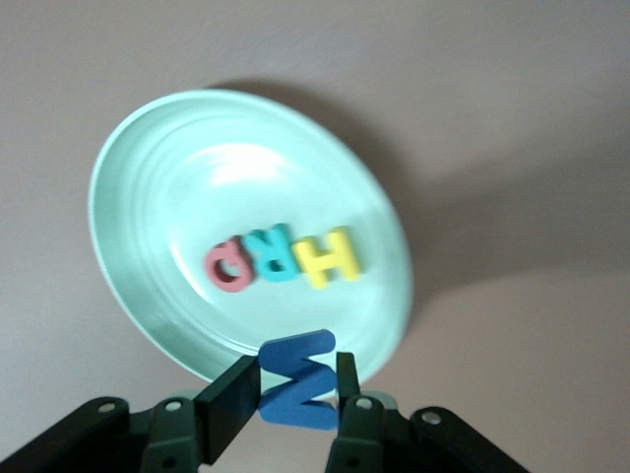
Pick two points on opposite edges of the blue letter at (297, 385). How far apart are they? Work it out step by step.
Actual span ~ 3.4 cm
Endpoints: (297, 335), (297, 426)
Apparent span = 426 - 335 = 91 px
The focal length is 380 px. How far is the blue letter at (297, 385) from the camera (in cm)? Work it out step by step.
Depth = focal length * actual span / apparent span = 380 * 3.4 / 91 = 14.2 cm
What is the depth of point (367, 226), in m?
0.20
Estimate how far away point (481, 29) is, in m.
0.16
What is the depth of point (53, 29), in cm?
21.6
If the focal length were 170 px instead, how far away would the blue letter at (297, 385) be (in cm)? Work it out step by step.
Depth = focal length * actual span / apparent span = 170 * 3.4 / 91 = 6.4 cm
